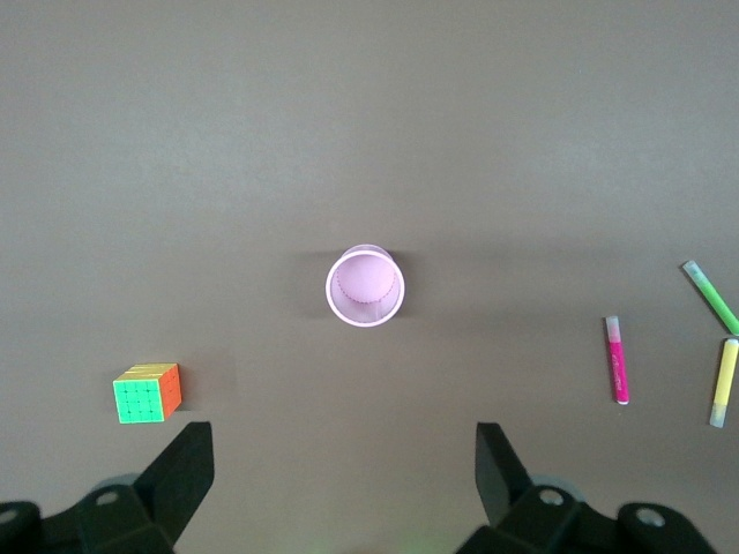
- distance from camera to the spot at pixel (216, 165)?
1. 0.289 metres
2. 0.410 metres
3. 0.204 metres
4. 0.580 metres
- 4
- i need the depth for the spot at pixel (119, 409)
1. 0.578 metres
2. 0.118 metres
3. 0.201 metres
4. 0.341 metres
- 1
- how far away is the spot at pixel (359, 76) from the camera in this shot
1. 0.562 metres
2. 0.127 metres
3. 0.267 metres
4. 1.184 metres
- 1
- depth of the spot at pixel (303, 121)
1. 0.571 metres
2. 1.022 metres
- 1
- camera to the spot at pixel (328, 361) distance pls
1. 1.201 metres
2. 0.628 metres
3. 4.391 metres
4. 2.297 metres
- 2
